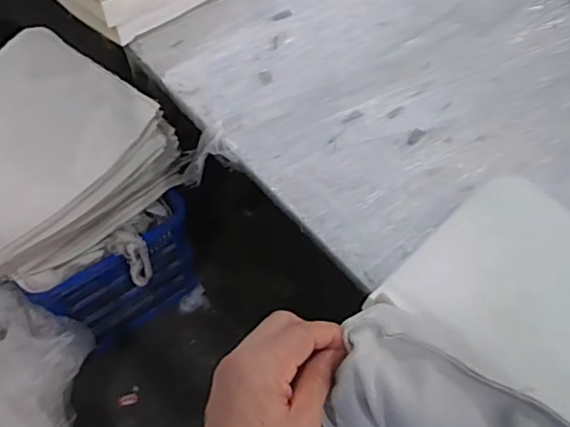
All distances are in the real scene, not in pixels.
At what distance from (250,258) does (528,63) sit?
974 mm

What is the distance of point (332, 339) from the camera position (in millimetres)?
396

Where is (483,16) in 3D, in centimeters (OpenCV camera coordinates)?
(48.6, -48.0, 139.6)

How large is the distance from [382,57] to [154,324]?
927mm

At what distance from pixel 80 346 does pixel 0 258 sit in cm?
27.3

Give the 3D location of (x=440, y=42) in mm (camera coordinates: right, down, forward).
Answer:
(381, -417, 1396)

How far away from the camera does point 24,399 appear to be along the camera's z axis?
1.160 metres

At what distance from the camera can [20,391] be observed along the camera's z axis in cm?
116.6

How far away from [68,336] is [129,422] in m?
0.397

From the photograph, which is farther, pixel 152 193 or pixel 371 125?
pixel 152 193

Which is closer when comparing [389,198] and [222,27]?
[389,198]

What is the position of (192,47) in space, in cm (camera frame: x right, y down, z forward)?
(-21.4, -38.5, 134.3)

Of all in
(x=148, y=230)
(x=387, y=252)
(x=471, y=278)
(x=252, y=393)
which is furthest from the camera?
(x=148, y=230)

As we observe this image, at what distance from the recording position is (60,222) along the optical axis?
122.5 centimetres

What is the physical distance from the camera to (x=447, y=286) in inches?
36.66

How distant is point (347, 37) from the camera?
4.511 ft

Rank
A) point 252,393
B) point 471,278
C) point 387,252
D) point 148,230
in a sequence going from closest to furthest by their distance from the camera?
point 252,393 < point 471,278 < point 387,252 < point 148,230

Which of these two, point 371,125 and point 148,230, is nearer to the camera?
point 371,125

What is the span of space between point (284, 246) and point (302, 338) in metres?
1.378

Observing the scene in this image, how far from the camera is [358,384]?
0.385 metres

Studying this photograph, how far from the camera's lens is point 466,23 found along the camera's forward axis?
1.386 meters

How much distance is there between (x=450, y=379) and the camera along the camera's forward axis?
0.388 m

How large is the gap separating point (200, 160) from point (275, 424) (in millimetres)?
921
